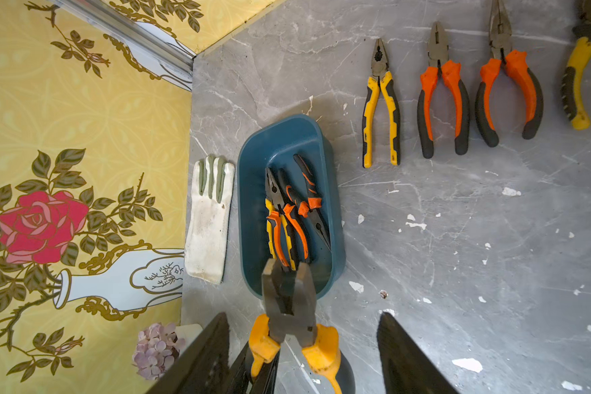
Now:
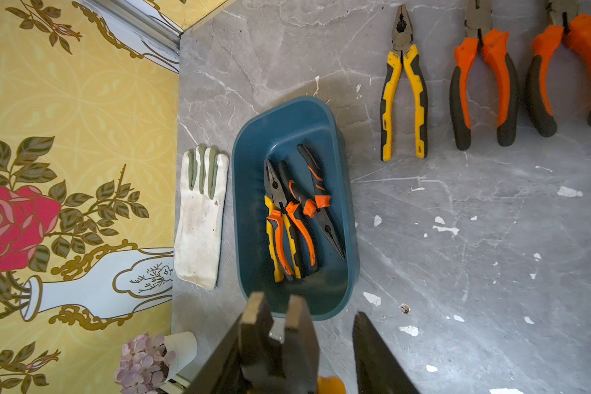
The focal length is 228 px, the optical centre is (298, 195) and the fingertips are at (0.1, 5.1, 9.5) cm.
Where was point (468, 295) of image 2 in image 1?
[434, 280]
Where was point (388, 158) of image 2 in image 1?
[368, 165]
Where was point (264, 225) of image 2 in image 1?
[264, 224]
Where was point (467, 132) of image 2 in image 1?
[430, 143]
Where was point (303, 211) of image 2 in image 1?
[298, 212]
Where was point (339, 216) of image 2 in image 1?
[327, 215]
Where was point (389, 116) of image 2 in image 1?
[369, 130]
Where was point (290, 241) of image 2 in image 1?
[286, 237]
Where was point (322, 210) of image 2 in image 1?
[314, 210]
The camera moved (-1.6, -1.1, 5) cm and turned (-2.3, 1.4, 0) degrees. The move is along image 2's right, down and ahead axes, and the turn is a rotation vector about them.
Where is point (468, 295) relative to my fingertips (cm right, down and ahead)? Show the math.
In image 1: (434, 280)
Lens distortion: small
Corrected for the turn = (434, 280) rotated by (2.3, -1.4, 0) degrees = (425, 269)
Shift in x = 425 − 468 = -43 px
Pixels from centre = 425 − 298 = 127 px
Depth = (focal length × move right − pixels from centre × move ahead) ÷ shift = (228 × (-1.6) − 127 × 5) ÷ (-43) = (-364.8 − 635) ÷ (-43) = -999.8 ÷ (-43) = 23.3 cm
Right of the camera ≈ 17.4 cm
Down from the camera ≈ 9.5 cm
Offset = (right, down, depth) − fingertips = (17.4, 9.5, 23.3) − (0.1, 5.1, 9.5) = (17.3, 4.4, 13.8) cm
Between the fingers? no
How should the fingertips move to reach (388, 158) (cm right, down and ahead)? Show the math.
In image 1: (368, 165)
Lens distortion: small
Corrected for the turn = (368, 165) rotated by (2.3, -1.4, 0) degrees = (362, 156)
Shift in x = 362 − 388 = -26 px
Pixels from centre = 362 − 298 = 64 px
Depth = (focal length × move right − pixels from centre × move ahead) ÷ shift = (228 × (-1.6) − 64 × 5) ÷ (-26) = (-364.8 − 320) ÷ (-26) = -684.8 ÷ (-26) = 26.3 cm
Right of the camera ≈ 10.4 cm
Down from the camera ≈ -4.0 cm
Offset = (right, down, depth) − fingertips = (10.4, -4.0, 26.3) − (0.1, 5.1, 9.5) = (10.3, -9.1, 16.8) cm
Between the fingers? no
